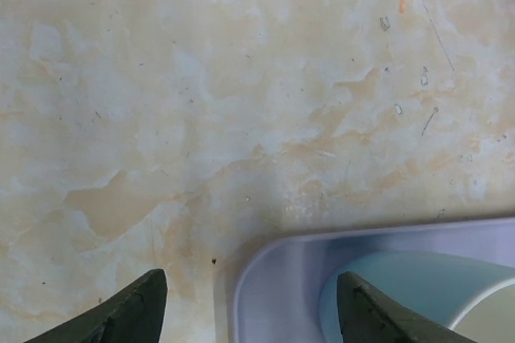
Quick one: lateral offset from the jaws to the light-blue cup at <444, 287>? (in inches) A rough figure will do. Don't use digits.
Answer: Right by three inches
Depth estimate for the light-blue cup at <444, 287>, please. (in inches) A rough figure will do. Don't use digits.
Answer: Six inches
